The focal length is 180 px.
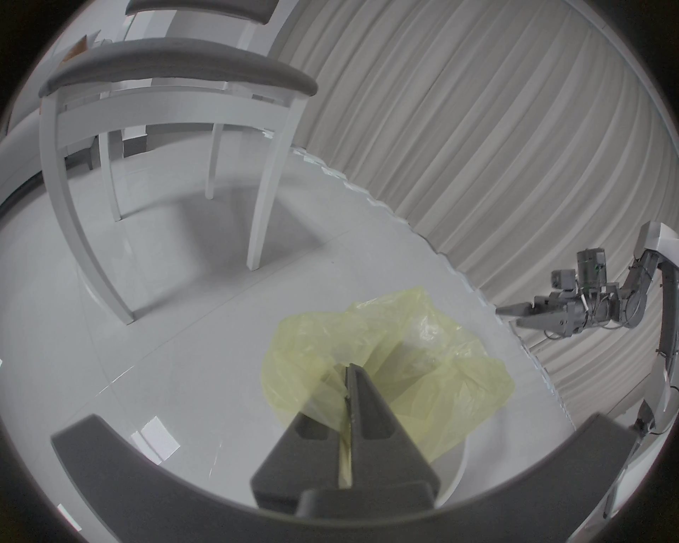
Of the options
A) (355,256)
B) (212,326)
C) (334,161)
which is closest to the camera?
(212,326)

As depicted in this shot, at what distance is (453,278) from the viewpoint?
107.5 centimetres

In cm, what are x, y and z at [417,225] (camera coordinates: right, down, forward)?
(53.0, -32.0, 115.4)

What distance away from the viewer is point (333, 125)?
115.5cm

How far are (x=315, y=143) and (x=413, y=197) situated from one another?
86.9 centimetres

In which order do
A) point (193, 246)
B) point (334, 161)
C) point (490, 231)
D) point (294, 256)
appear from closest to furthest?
point (193, 246)
point (294, 256)
point (490, 231)
point (334, 161)

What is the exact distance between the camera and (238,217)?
0.57 m

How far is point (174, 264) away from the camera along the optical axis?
0.36m

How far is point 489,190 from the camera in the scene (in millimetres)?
827

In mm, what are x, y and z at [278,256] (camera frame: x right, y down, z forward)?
(-187, -50, 545)

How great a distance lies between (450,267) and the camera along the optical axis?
1168 mm

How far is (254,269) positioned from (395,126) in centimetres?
123.4

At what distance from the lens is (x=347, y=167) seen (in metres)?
1.28

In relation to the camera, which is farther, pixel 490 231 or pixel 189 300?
pixel 490 231

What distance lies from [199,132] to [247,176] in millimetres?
795

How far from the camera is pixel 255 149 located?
1040 millimetres

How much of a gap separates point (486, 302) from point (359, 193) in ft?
4.07

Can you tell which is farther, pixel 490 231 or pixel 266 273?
pixel 490 231

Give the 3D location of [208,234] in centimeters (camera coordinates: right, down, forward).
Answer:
(-38.9, -11.3, 46.8)

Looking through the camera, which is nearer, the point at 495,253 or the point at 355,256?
the point at 355,256

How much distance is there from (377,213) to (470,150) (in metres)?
0.71

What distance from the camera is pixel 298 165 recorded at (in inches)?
44.47

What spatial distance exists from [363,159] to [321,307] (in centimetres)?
111.6
